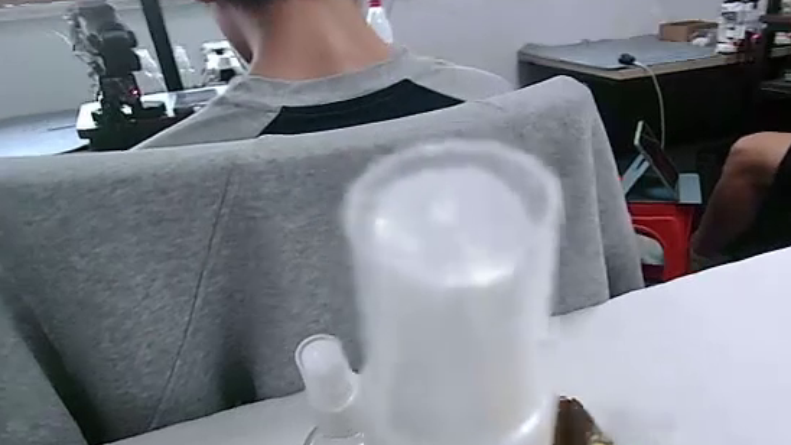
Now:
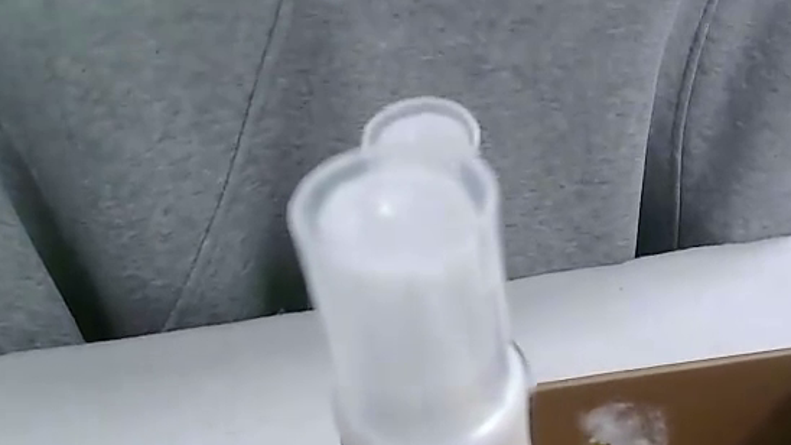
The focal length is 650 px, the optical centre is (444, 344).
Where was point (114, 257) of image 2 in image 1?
[110, 381]
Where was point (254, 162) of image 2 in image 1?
[209, 304]
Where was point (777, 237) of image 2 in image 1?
[587, 307]
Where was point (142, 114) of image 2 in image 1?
[129, 284]
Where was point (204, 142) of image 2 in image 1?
[173, 296]
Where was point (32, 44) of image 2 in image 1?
[51, 248]
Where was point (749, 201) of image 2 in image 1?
[563, 285]
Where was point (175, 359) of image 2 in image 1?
out of view
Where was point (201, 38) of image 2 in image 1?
[168, 232]
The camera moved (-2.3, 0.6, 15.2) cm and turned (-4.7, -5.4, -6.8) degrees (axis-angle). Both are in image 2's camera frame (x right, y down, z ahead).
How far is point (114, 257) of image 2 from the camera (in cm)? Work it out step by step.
In image 1: (110, 381)
Lens distortion: small
Corrected for the turn = (110, 381) rotated by (4.7, 5.4, 6.8) degrees = (185, 293)
Parallax in x = 185 - 114 = 71 px
Pixels from centre = 185 - 444 = -259 px
Depth = (focal length · move right - pixels from centre · move ahead) / parallax = (650 · (-2.3) - (-259) · 15.2) / 71 = (-1495 - (-3936.8)) / 71 = 2441.8 / 71 = 34.4 cm
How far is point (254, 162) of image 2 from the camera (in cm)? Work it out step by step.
In image 1: (209, 304)
Lens distortion: small
Corrected for the turn = (209, 304) rotated by (4.7, 5.4, 6.8) degrees = (283, 229)
Parallax in y = 229 - 162 = 67 px
Pixels from centre = 229 - 344 = -115 px
Depth = (focal length · move down - pixels from centre · move ahead) / parallax = (650 · 0.6 - (-115) · 15.2) / 67 = (390 - (-1748)) / 67 = 2138 / 67 = 31.9 cm
